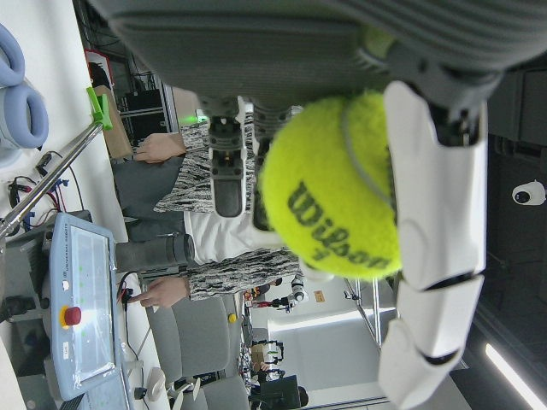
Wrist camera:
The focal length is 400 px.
> the camera and the surface at (187, 292) more than 270 cm apart?
(A) Yes (B) No
(B) No
> In terms of distance to the camera, which is greater: the surface at (136, 343) or the surface at (438, 249)?
(A) the surface at (136, 343) (B) the surface at (438, 249)
(A) the surface at (136, 343)
> Tell me if the surface at (442, 224) is nearer to the camera than 4.1 cm.
(A) No (B) Yes
(A) No
> For this image, determine the depth of the surface at (399, 68).
(A) 2.9 cm (B) 4.6 cm (C) 11.5 cm (D) 7.3 cm
(D) 7.3 cm
> camera to the surface at (44, 231) distance pls
(A) 78.1 cm (B) 195.7 cm (C) 309.8 cm (D) 123.6 cm
(A) 78.1 cm
